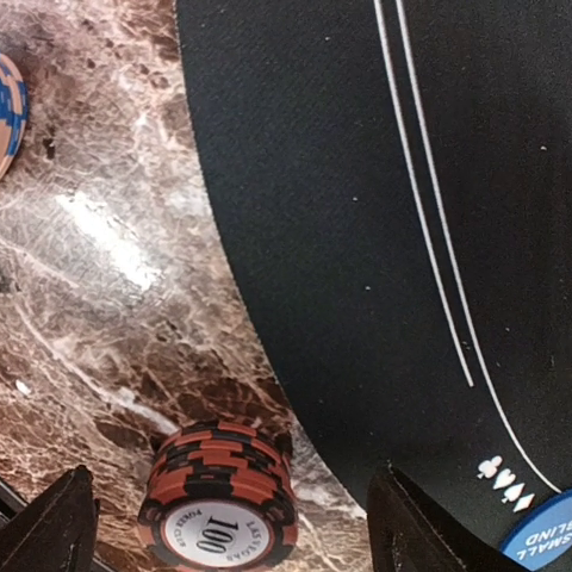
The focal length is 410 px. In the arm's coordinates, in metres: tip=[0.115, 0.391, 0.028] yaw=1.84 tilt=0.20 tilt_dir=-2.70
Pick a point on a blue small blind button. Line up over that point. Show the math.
Blue small blind button: at (549, 530)
Spot straight below the gripper: (232, 493)
Error right in the picture ≈ 0.126 m
Error up in the picture ≈ -0.048 m
Picture right, in the arm's axes = (cos(yaw), sin(yaw)) = (cos(1.84), sin(1.84)) = (-0.266, 0.964)
Picture up, in the arm's axes = (-sin(yaw), cos(yaw)) = (-0.964, -0.266)
Move = error right × picture right + error up × picture up = 0.126 × (-0.266, 0.964) + (-0.048) × (-0.964, -0.266) = (0.013, 0.134) m
Target = tip + move = (0.115, 0.391) + (0.013, 0.134) = (0.128, 0.525) m
Distance to move = √(0.013² + 0.134²) = 0.135 m
Already lined up (within 0.02 m)? 0.135 ≥ 0.02, so no
